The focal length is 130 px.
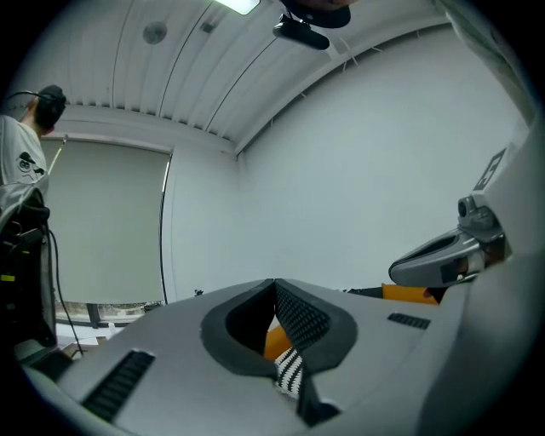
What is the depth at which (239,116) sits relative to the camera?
4.879 ft

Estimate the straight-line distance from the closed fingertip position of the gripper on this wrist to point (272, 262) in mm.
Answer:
1297

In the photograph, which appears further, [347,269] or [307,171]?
[307,171]

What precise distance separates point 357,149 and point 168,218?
1825 millimetres

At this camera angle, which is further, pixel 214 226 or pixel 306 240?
pixel 214 226

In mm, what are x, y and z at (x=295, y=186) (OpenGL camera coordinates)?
(217, 304, -1237)

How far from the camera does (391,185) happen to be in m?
0.68

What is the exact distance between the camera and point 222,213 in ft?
5.07

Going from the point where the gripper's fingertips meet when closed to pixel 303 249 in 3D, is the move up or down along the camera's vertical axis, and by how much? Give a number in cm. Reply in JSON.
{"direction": "down", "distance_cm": 23.5}

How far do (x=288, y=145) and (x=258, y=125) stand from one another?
1.935 feet

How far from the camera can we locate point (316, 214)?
3.482ft

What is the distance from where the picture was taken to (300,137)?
48.88 inches

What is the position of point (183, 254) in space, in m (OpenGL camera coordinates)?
(-0.880, -0.360, -1.091)

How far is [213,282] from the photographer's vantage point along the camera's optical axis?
47.10 inches

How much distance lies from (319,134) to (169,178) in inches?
65.39

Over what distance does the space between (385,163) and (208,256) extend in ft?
5.85

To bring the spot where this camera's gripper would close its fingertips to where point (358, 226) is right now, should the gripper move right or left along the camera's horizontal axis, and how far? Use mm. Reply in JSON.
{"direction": "right", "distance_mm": 600}

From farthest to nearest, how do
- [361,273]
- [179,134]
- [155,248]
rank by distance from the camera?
1. [179,134]
2. [155,248]
3. [361,273]

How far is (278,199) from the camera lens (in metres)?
1.37

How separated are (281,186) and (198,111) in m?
1.50

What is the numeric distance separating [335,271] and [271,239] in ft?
2.38

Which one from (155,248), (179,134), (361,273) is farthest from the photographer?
(179,134)

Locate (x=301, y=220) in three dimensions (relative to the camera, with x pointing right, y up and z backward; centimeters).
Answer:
(25.6, -3.1, -116.0)

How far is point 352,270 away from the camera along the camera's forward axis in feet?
2.63

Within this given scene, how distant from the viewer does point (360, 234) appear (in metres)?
0.80

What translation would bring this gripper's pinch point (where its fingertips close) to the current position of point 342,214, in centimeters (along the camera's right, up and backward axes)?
(52.1, 8.0, -79.7)

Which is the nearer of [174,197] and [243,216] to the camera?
[174,197]
